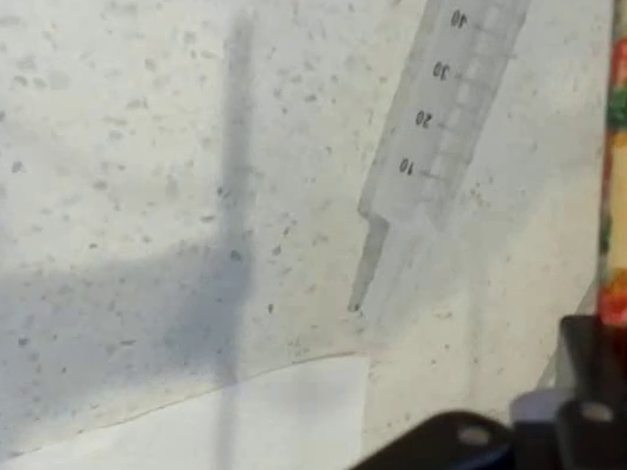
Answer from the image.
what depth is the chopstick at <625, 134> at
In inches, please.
5.9 in
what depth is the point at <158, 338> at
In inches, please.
11.8 in
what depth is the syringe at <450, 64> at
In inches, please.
11.5 in
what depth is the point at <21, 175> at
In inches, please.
10.0 in
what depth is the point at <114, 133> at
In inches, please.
10.4 in
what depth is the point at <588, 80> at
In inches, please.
14.4 in
